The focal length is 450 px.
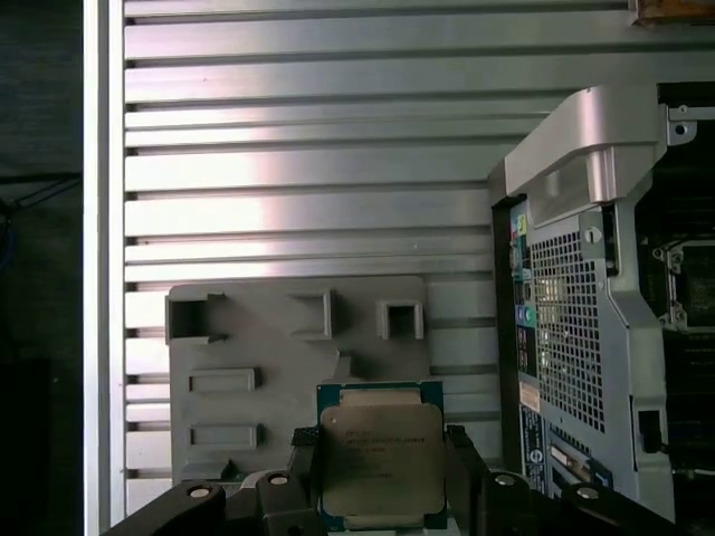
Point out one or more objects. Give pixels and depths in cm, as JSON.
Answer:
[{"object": "cpu", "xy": [381, 459], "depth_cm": 15.2}]

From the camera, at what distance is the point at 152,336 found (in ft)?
1.253

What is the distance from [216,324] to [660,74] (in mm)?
445

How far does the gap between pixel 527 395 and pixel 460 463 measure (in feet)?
0.779

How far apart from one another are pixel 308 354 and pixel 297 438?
0.746ft

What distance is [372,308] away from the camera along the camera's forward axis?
0.373 metres

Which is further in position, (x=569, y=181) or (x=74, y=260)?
(x=74, y=260)

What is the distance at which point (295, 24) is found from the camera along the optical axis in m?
0.392

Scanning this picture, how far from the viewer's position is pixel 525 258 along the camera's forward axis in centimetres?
33.4

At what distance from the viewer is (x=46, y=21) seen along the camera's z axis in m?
1.258

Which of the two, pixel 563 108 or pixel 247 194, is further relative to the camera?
pixel 247 194

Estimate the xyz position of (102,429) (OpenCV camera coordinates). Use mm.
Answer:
(-217, 135, 377)

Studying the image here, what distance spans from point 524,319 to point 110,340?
34.5 centimetres

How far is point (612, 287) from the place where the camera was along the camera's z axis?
0.735ft

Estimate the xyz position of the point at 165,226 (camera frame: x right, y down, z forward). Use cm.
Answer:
(-16.5, -4.0, 38.4)

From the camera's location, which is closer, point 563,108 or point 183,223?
point 563,108

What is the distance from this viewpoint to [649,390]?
0.678ft

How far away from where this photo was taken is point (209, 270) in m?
0.382
